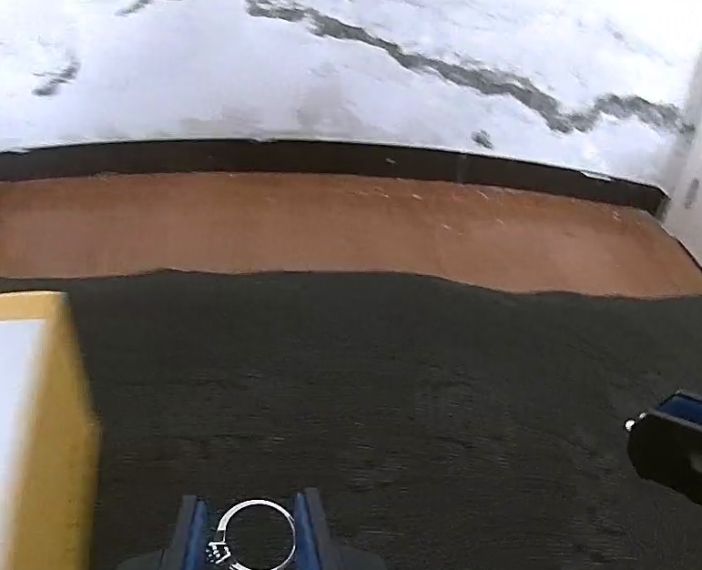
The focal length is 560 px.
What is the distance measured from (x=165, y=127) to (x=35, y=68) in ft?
1.343

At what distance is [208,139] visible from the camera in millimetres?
1506

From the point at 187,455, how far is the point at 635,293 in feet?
4.675

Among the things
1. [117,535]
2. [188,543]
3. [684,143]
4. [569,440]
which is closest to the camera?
[188,543]

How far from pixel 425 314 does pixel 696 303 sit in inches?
14.02

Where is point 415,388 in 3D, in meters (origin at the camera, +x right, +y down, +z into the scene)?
(0.046, 0.070, 0.381)

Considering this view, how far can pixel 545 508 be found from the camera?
0.316 metres

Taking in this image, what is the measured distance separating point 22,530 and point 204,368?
0.211 m

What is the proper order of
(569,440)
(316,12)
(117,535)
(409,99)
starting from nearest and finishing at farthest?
(117,535) < (569,440) < (316,12) < (409,99)

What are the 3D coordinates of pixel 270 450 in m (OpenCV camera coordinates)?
(-0.047, 0.098, 0.322)

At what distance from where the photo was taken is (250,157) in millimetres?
1559

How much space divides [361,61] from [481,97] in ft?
1.220

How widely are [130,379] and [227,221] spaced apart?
1.062 meters

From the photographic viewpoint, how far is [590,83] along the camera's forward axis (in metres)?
1.572

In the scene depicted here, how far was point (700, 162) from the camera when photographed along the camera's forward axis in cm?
159.5

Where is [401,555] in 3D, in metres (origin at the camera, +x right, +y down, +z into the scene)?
(0.032, 0.144, 0.278)

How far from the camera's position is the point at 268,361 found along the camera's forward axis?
14.95 inches

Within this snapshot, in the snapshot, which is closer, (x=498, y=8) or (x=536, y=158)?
(x=498, y=8)

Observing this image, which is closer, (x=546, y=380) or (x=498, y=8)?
(x=546, y=380)

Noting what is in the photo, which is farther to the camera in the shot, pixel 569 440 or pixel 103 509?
pixel 569 440

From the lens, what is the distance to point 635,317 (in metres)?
0.504

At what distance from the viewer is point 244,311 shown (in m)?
0.418

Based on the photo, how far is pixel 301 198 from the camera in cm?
150.0
